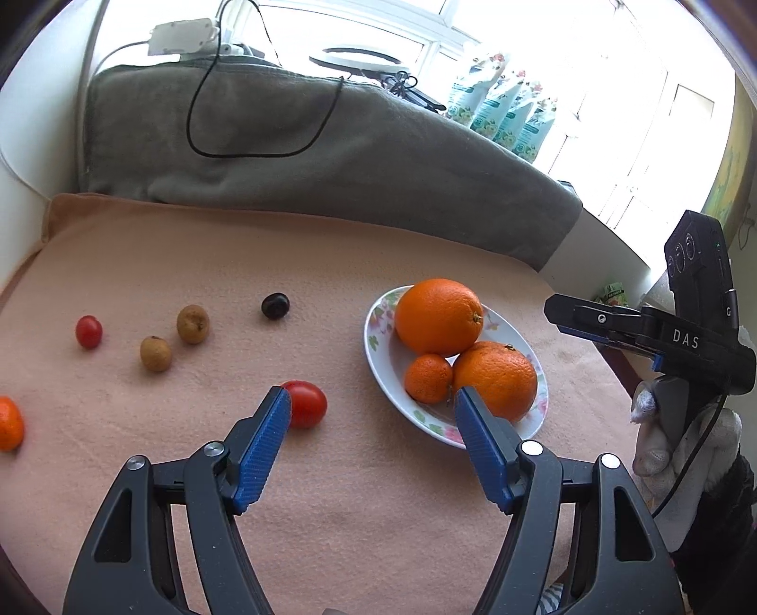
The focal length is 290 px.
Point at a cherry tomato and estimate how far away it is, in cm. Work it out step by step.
Position in the image: (308, 400)
Edge pixels: (301, 380), (311, 427)
Size in pixels = √((311 − 301)² + (427 − 380)²) = 48 px
Real size ≈ 3.0 cm
Depth = focal length × real size / size in pixels = 290 × 3.0 / 48 = 18.1 cm
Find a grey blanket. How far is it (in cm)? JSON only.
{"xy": [387, 161], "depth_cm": 31.6}
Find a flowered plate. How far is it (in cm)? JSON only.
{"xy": [390, 357], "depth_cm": 22.7}
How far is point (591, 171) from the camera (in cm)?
113.6
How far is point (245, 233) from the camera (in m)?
0.306
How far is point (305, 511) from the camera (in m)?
0.134
